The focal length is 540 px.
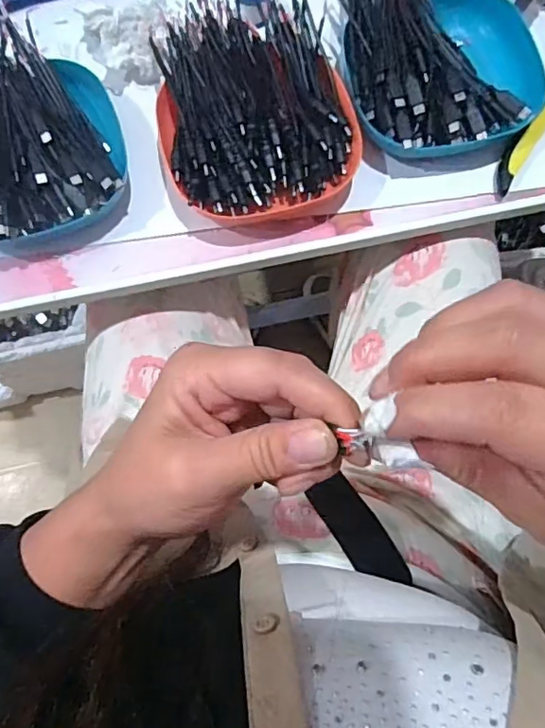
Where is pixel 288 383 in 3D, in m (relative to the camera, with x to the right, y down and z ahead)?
(0.005, 0.007, 0.199)

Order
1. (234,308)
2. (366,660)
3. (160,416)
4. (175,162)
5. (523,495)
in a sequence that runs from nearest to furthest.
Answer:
(523,495) < (160,416) < (366,660) < (175,162) < (234,308)

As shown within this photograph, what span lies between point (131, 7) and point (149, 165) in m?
0.119

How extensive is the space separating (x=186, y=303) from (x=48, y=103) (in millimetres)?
177

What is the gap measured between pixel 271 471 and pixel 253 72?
311 millimetres

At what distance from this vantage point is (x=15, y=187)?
0.367m

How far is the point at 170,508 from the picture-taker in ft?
0.678

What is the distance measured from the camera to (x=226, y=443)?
206 millimetres

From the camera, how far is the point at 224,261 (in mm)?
401

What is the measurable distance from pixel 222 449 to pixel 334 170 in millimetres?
263

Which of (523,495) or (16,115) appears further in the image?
(16,115)

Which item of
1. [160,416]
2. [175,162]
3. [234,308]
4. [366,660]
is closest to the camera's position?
[160,416]

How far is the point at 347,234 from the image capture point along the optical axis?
1.320 feet

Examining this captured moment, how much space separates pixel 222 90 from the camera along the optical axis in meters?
0.386

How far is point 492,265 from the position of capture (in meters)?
0.440

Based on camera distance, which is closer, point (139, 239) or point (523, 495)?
point (523, 495)

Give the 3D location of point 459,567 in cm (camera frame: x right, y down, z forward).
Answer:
(12.8, 14.0, 38.1)

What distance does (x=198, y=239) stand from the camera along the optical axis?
1.311 ft

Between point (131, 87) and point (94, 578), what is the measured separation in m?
0.369

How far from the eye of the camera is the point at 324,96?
0.391 m

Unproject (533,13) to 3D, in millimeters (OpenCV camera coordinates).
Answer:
(213, -287, 455)

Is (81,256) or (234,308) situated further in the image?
(234,308)

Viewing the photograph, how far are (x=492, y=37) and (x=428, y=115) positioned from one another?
9.5 centimetres
